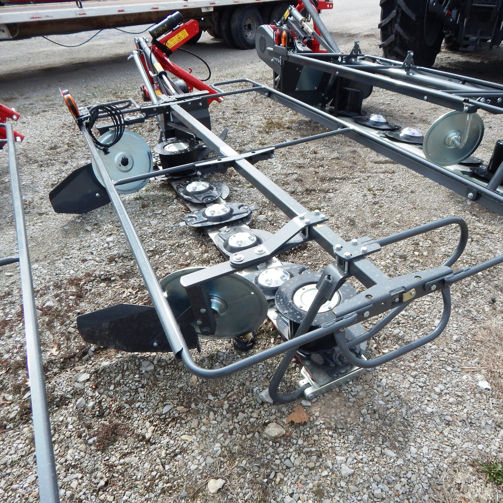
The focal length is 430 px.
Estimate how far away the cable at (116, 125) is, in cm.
258.0
